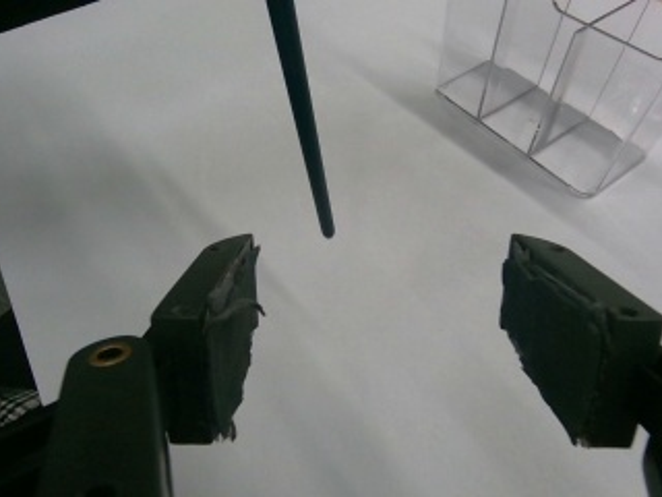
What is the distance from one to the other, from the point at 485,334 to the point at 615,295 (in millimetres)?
142

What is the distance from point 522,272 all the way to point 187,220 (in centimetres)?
20.9

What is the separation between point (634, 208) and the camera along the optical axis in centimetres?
24.3

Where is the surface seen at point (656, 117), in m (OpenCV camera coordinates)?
(0.156, -0.063, 0.211)

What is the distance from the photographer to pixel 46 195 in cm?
27.9

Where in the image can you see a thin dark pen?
(303, 125)

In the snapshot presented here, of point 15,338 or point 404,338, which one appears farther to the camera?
point 15,338

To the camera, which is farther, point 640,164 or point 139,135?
point 139,135

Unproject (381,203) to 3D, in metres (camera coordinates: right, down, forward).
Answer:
(0.029, -0.025, 0.256)

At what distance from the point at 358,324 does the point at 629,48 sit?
0.166 metres

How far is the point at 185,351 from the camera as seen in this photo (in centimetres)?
7.0

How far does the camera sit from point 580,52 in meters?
0.203

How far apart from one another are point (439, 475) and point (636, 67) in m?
0.188

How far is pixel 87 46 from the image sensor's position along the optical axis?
0.367 metres

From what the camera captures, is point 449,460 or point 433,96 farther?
point 433,96

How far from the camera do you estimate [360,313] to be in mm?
219

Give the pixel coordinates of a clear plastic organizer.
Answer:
(572, 85)

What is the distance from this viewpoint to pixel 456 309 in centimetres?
21.7

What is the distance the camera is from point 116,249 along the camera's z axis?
9.93 inches
